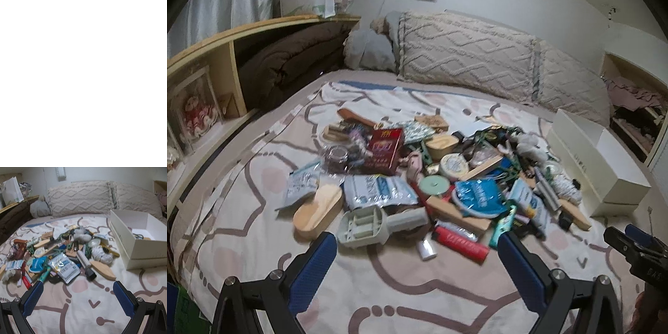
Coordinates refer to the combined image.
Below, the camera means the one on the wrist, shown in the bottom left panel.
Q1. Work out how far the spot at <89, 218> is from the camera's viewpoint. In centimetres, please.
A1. 52.2

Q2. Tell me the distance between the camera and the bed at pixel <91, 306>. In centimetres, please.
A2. 16.6

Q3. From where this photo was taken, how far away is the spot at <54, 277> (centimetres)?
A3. 23.5

